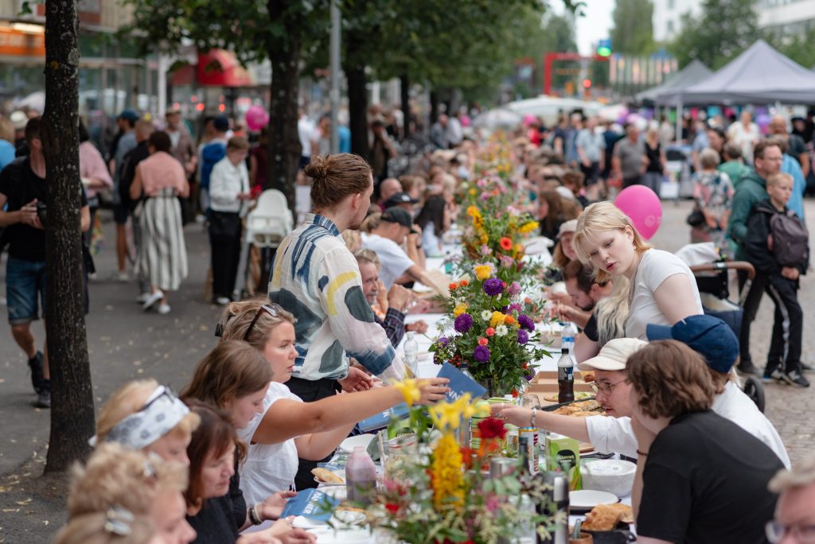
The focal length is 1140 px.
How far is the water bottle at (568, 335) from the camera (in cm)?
630.1
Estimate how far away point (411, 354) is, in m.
5.66
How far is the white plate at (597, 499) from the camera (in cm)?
403.9
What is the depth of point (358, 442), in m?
4.84
